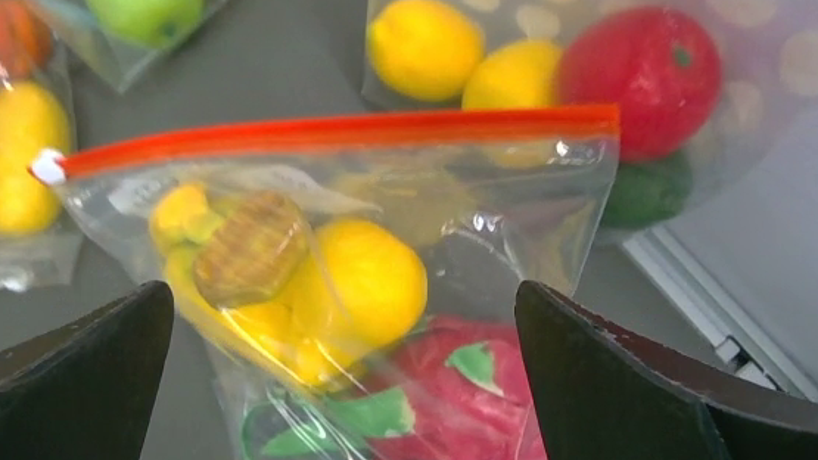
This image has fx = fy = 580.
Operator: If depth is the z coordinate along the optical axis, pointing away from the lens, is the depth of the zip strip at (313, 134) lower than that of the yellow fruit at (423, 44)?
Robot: yes
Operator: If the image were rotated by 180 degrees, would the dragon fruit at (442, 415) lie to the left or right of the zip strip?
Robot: left
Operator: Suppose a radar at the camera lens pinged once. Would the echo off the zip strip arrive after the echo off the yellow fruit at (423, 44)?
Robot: no
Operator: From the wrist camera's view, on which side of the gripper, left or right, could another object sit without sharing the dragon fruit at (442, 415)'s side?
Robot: left
